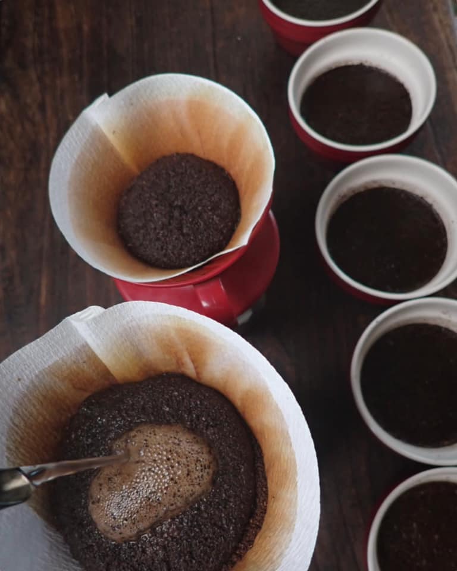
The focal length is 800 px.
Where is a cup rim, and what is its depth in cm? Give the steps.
Position in the image: (375, 145)
Edge pixels: (288, 93), (435, 91)
Size in the image = √((435 - 288)² + (93 - 91)²) = 147 px
True size ≈ 8.3 cm
Distance = focal length · true size / size in the image = 800 · 8.3 / 147 = 45.2 cm
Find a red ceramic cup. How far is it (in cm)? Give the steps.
Position in the image: (371, 55)
Edge pixels: (289, 112), (428, 61)
Size in the image = √((428 - 289)² + (112 - 61)²) = 148 px
True size ≈ 8.6 cm
Distance = focal length · true size / size in the image = 800 · 8.6 / 148 = 46.5 cm
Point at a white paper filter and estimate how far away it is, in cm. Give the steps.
Position in the image: (142, 143)
Edge pixels: (53, 211), (254, 113)
Size in the image = √((254 - 53)² + (211 - 113)²) = 224 px
True size ≈ 11.0 cm
Distance = focal length · true size / size in the image = 800 · 11.0 / 224 = 39.3 cm
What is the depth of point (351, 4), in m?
0.50
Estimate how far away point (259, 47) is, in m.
0.51
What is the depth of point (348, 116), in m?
0.48
